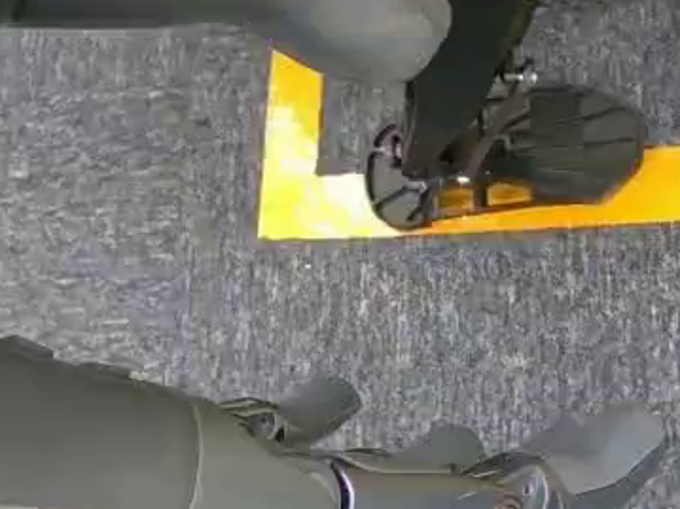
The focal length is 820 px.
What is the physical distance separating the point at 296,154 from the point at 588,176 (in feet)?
0.957

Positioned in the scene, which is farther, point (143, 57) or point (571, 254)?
point (143, 57)

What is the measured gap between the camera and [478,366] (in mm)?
676

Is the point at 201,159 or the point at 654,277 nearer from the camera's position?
the point at 654,277

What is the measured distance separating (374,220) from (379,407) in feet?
0.547

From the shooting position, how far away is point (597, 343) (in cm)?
63.1

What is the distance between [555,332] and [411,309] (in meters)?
0.130

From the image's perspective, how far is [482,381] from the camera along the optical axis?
2.209 ft

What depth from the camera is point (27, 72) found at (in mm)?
999

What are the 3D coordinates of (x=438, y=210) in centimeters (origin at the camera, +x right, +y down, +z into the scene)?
(8.6, -3.7, 69.8)

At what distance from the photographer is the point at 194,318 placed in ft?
2.710

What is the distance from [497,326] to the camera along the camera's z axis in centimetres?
67.4

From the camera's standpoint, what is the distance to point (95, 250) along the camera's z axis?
0.904 meters

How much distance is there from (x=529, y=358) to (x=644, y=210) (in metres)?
0.151

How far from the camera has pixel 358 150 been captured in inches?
30.23

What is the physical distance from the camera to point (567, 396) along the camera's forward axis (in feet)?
2.090

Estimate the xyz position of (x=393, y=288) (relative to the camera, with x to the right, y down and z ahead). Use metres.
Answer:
(0.049, 0.030, 0.725)

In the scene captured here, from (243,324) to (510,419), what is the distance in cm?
27.5

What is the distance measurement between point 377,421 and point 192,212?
291 mm

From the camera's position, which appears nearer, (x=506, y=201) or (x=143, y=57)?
(x=506, y=201)

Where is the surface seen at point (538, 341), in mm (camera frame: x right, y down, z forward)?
(163, 71, 654)
